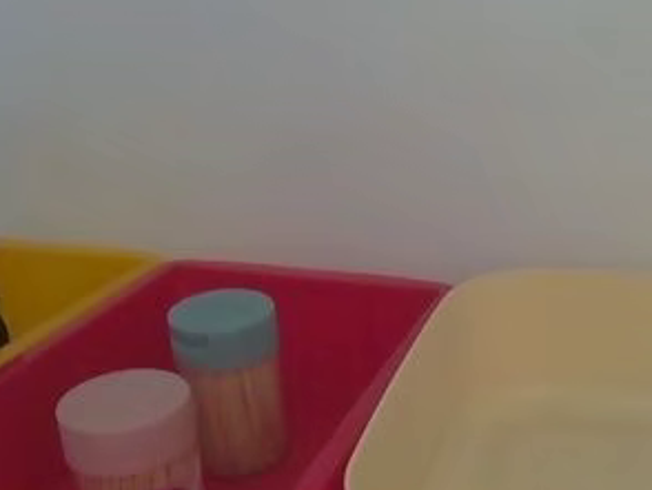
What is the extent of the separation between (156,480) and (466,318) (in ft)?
0.604

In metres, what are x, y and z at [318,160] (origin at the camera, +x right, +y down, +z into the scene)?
(-0.003, -0.050, 0.538)

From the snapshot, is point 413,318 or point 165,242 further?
point 165,242

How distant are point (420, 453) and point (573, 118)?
0.212 meters

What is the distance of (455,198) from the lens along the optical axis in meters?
0.516

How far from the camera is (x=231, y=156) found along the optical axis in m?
0.558

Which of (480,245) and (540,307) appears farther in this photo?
(480,245)

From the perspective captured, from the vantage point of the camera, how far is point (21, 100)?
1.959 feet

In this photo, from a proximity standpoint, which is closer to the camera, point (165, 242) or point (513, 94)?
point (513, 94)

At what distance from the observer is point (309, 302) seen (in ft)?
1.589

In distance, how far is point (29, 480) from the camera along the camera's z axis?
40.7 cm

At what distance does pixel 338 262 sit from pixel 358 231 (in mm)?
24

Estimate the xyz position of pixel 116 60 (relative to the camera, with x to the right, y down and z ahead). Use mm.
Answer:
(-122, -109, 564)

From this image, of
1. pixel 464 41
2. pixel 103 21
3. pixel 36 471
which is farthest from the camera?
pixel 103 21

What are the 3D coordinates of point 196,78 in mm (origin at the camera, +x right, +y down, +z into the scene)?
(-74, -97, 549)

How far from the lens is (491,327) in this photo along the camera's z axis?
17.95 inches

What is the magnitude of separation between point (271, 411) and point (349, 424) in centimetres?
8.7

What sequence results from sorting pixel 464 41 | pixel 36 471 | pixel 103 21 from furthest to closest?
pixel 103 21
pixel 464 41
pixel 36 471

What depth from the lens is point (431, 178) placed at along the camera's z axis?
1.697 ft

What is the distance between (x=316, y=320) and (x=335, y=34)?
161mm

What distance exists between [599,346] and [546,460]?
0.076 metres

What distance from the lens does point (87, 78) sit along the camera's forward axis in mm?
575

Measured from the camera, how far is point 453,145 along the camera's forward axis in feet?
1.660
